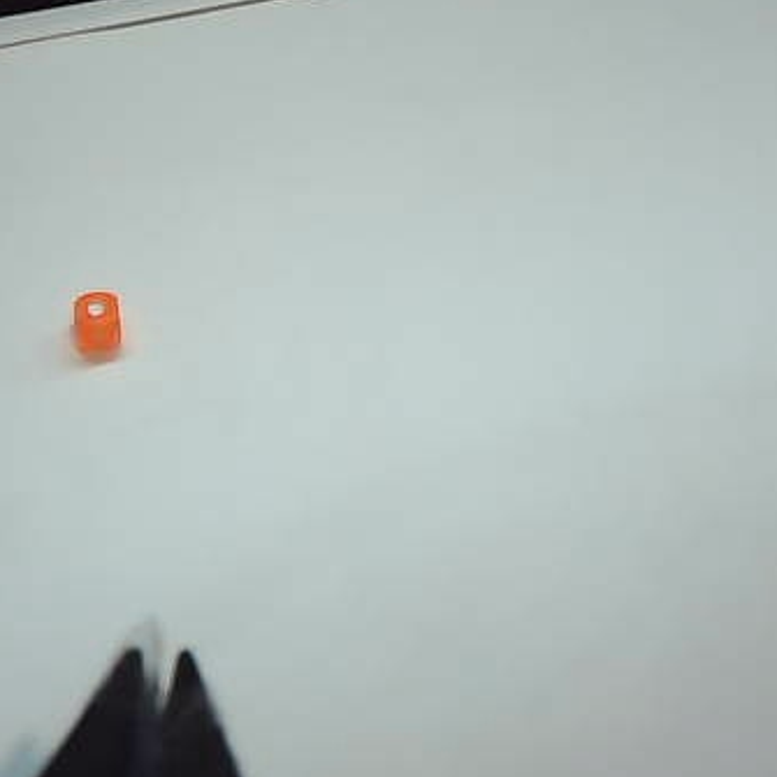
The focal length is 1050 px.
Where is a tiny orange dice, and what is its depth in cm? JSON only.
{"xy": [93, 314], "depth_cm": 27.1}
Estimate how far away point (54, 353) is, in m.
0.278
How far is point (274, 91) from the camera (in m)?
0.340
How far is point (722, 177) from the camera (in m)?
0.326
